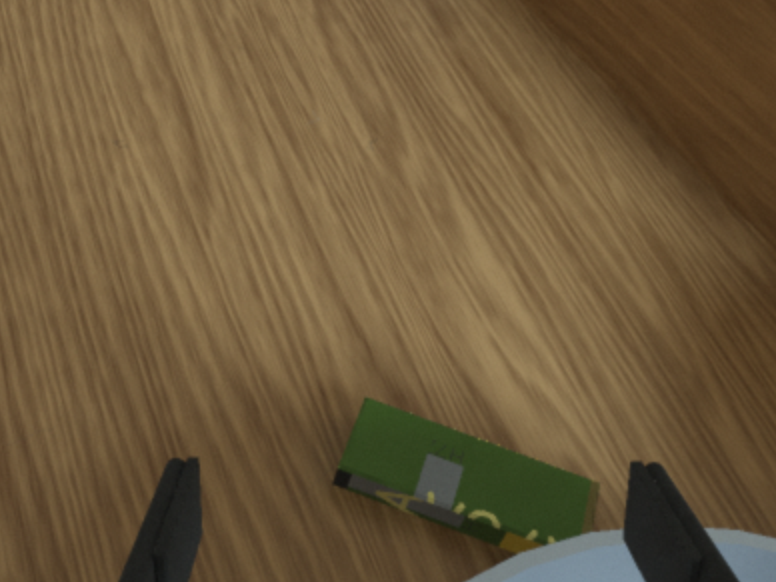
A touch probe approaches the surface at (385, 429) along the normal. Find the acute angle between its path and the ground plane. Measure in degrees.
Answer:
90
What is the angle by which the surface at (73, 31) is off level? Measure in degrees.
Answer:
0
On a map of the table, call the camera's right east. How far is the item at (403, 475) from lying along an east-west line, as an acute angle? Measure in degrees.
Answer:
16
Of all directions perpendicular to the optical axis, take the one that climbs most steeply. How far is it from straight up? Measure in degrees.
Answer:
45
